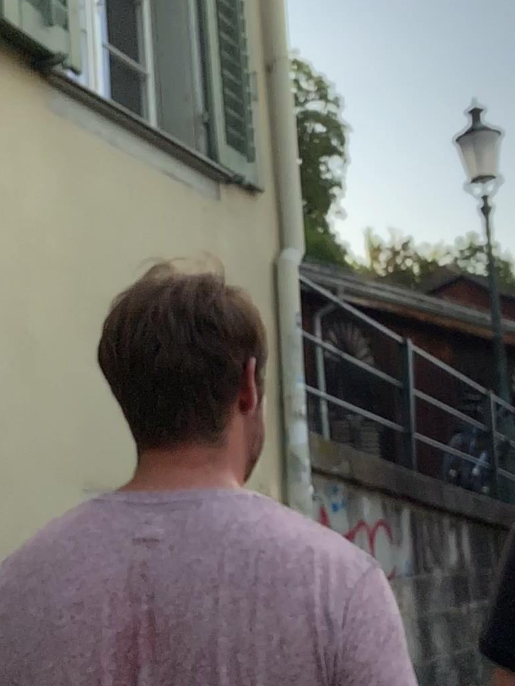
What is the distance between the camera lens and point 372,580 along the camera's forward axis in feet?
3.61

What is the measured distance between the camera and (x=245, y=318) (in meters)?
1.25

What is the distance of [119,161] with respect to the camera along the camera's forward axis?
13.7 ft

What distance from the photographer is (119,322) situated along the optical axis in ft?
3.86

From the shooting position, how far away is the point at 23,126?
365cm

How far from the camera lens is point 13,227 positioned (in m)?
3.54

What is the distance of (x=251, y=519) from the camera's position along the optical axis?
3.57 ft

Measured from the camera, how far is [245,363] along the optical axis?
123 centimetres

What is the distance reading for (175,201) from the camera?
4.60 meters

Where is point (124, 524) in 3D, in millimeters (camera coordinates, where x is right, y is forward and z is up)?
(-134, 1093, -184)
